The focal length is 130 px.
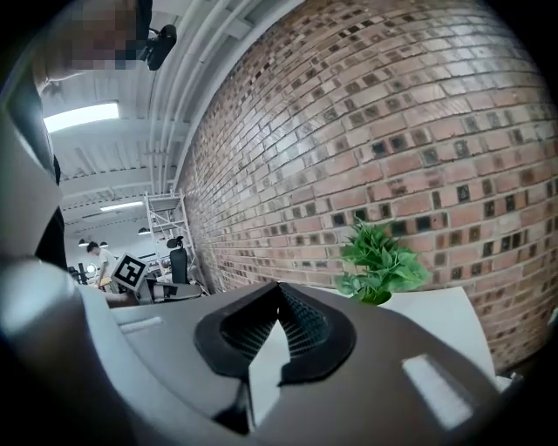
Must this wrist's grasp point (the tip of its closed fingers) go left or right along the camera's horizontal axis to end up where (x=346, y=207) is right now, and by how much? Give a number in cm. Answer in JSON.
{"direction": "right", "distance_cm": 23.3}

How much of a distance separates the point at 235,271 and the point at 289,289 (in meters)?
1.11

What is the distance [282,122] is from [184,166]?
2028mm

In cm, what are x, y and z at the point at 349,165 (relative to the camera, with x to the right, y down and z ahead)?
(22.7, -17.6, 38.5)

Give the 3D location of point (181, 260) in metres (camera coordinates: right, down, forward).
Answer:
(-1.195, 0.494, 1.362)

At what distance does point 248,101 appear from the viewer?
0.62 meters

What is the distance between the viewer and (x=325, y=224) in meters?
0.48

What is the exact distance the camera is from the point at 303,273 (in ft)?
1.93

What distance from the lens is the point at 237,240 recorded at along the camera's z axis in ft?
3.07

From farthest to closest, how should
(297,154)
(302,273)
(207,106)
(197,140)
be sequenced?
1. (197,140)
2. (207,106)
3. (302,273)
4. (297,154)

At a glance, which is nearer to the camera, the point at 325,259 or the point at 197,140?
the point at 325,259

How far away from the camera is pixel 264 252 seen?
2.456 ft

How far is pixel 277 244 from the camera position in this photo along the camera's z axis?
0.67 m

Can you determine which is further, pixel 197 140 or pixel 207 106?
pixel 197 140

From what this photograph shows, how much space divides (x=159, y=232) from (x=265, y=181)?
222.5cm

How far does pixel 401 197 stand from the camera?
300 mm

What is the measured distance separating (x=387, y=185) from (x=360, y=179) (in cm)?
8.5

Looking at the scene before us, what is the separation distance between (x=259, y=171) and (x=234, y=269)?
0.86 metres

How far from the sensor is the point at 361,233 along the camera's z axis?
1.004ft

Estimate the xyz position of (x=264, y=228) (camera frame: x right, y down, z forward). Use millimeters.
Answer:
(-82, 49, 712)

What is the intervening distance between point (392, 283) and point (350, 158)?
378 mm

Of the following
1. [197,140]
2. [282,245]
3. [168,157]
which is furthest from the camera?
[168,157]

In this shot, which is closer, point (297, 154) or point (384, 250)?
point (384, 250)

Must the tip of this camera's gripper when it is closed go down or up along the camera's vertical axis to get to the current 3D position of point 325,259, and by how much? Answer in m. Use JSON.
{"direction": "down", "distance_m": 0.106}

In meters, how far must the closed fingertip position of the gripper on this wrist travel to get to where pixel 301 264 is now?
0.52

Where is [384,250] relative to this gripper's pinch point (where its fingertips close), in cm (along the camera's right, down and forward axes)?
(26.0, 2.2, 16.1)

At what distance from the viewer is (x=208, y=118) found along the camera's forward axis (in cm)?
99.2
